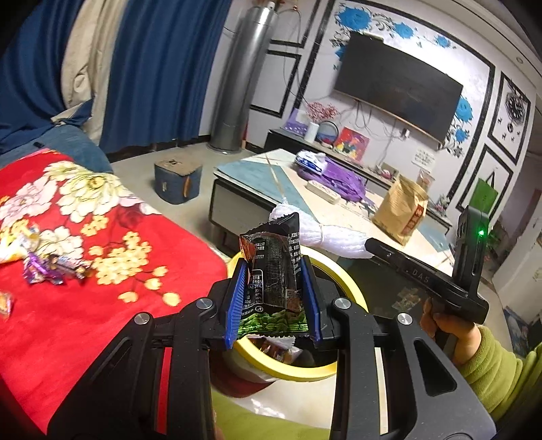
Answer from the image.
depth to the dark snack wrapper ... 0.105 meters.
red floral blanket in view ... Yes.
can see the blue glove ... No.
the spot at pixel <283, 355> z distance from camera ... 0.401 meters.
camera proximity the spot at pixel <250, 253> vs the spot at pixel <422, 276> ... The spot at pixel <250, 253>.
